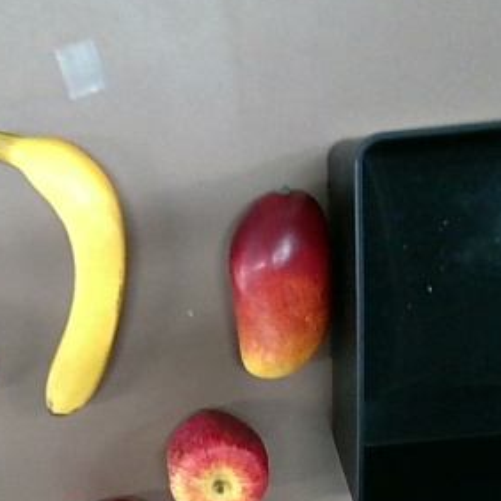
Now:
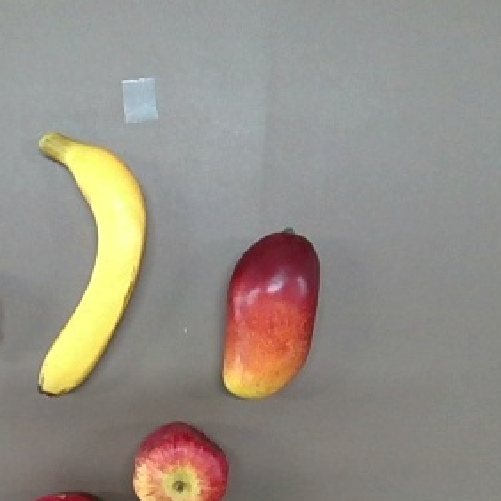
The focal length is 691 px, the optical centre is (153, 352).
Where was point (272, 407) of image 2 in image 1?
[301, 376]
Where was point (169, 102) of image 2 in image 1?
[115, 62]
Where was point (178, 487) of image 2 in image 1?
[218, 488]
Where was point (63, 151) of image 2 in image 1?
[7, 151]
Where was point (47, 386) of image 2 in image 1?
[57, 409]
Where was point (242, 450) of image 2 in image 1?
[277, 422]
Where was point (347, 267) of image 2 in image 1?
hidden
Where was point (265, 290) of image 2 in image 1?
[270, 265]
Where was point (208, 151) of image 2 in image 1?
[173, 110]
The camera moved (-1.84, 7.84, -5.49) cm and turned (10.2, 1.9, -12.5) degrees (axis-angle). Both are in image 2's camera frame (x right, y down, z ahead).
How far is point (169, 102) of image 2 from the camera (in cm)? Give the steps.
Match in image 1: (115, 62)
Lens distortion: small
Corrected for the turn = (115, 62) rotated by (-10.2, -1.9, 12.5) degrees = (142, 193)
Shift in y = 193 − 102 = 91 px
Pixels from centre = 193 − 352 = -159 px
Depth = (focal length × move down − pixels from centre × move ahead) / shift = (691 × 7.84 − (-159) × (-5.49)) / 91 = (5417.44 − 872.91) / 91 = 4544.53 / 91 = 49.9 cm
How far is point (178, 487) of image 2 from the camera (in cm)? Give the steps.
Match in image 1: (218, 488)
Lens distortion: small
Corrected for the turn = (218, 488) rotated by (-10.2, -1.9, 12.5) degrees = (152, 630)
Shift in y = 630 − 487 = 143 px
Pixels from centre = 630 − 352 = 278 px
Depth = (focal length × move down − pixels from centre × move ahead) / shift = (691 × 7.84 − 278 × (-5.49)) / 143 = (5417.44 − (-1526.22)) / 143 = 6943.66 / 143 = 48.6 cm
